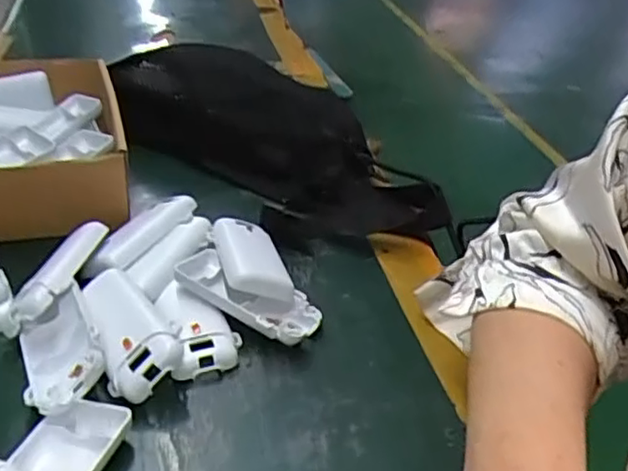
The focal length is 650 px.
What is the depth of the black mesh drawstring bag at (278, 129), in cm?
57.5
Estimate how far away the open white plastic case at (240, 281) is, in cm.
43.0
